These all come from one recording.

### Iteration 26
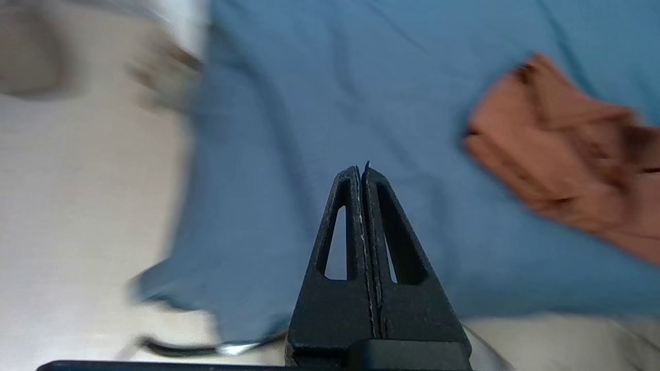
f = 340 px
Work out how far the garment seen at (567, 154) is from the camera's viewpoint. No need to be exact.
About 47 cm.

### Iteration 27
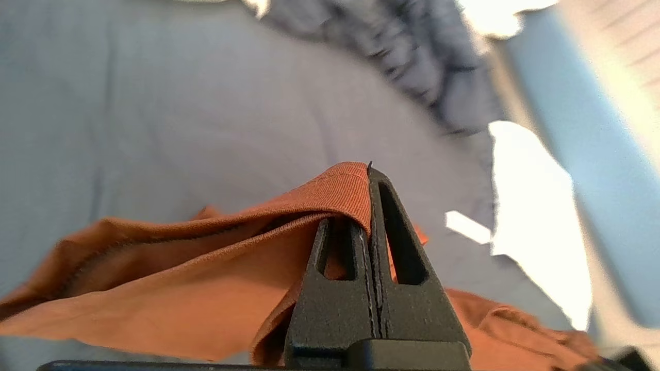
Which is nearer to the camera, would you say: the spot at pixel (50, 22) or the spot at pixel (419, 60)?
The spot at pixel (50, 22).
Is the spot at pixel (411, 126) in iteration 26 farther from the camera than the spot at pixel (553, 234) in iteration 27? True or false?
False.

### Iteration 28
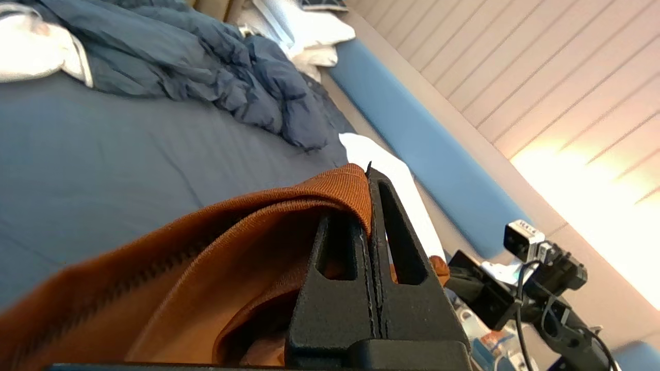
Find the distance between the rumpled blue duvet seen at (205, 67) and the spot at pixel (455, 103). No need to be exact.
About 129 cm.
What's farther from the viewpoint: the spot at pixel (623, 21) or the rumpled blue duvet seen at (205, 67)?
The spot at pixel (623, 21).
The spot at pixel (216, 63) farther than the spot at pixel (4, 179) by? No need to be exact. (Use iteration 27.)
About 27 cm.
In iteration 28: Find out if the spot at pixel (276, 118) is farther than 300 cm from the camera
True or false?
False.
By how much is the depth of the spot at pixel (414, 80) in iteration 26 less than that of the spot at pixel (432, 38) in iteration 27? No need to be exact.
59 cm.
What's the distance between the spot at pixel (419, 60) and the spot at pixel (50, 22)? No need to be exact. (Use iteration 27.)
About 90 cm.
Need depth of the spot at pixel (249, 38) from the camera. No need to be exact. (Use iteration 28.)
About 128 cm.
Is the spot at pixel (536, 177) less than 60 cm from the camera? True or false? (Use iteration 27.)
False.
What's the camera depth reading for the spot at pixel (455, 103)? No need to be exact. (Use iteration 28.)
About 181 cm.
